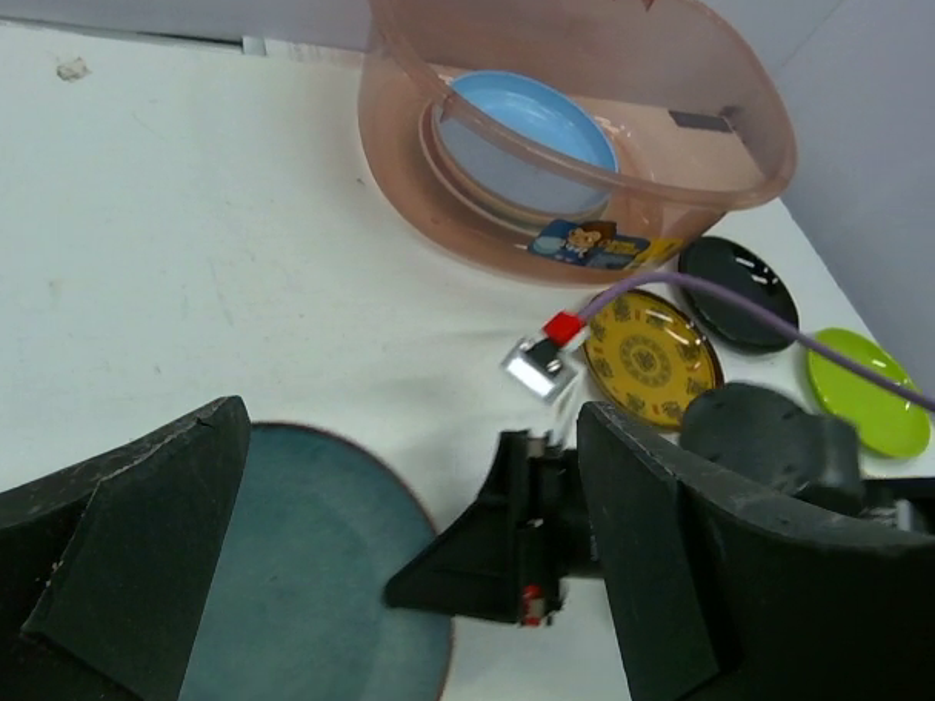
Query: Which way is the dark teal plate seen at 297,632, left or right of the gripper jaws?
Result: left
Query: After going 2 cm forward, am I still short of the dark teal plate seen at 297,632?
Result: no
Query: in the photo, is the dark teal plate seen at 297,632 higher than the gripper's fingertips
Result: no
